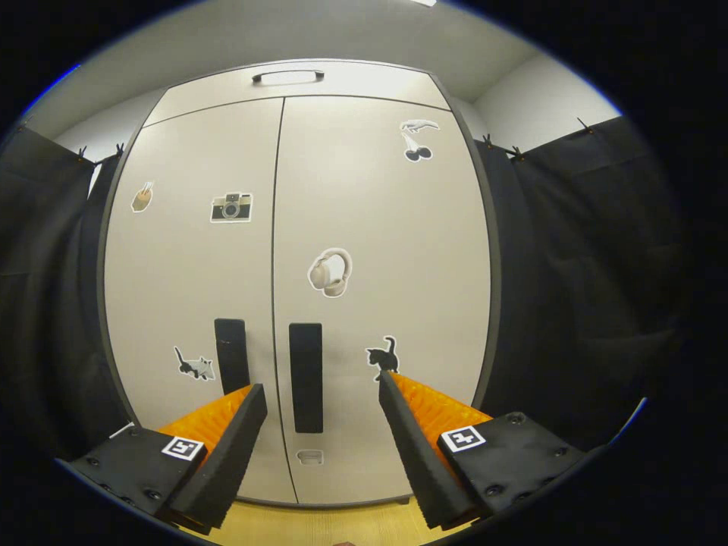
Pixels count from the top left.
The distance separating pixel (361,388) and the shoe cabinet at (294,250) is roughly 19.7cm.
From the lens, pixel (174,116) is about 22.7cm away.
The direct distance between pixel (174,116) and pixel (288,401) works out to 53.0cm.
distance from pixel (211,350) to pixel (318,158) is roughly 29.4cm
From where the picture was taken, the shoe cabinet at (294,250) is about 25.2cm away.
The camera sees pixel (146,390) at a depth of 20.4cm.
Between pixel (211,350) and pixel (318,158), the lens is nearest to pixel (211,350).
